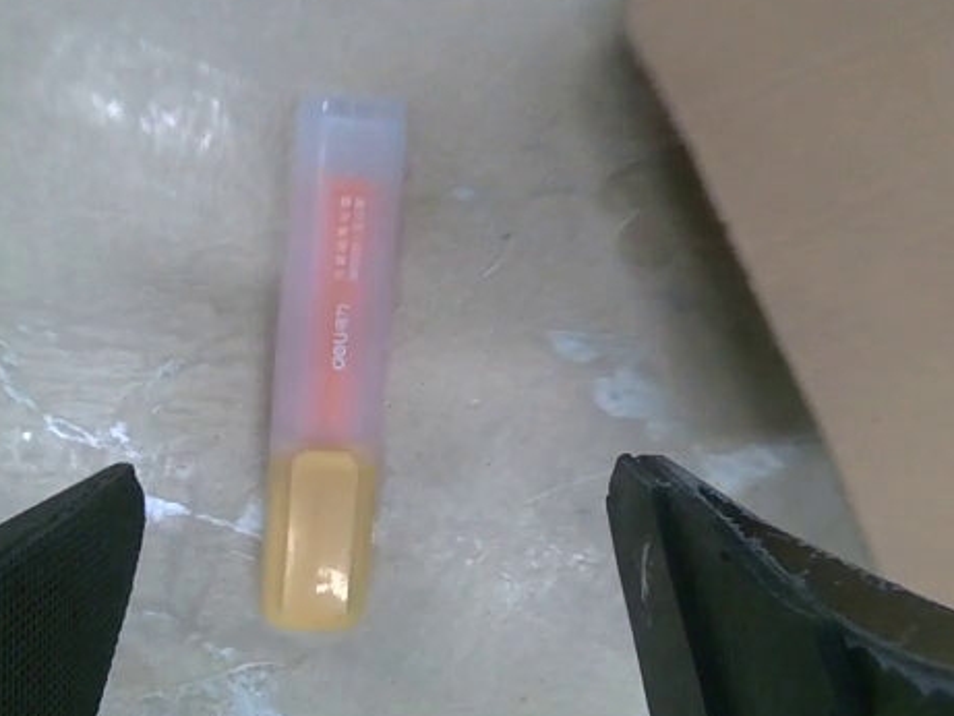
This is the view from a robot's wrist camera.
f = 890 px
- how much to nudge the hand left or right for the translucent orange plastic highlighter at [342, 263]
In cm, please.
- left 1.2cm
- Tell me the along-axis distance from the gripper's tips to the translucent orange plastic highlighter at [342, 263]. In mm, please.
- ~51mm
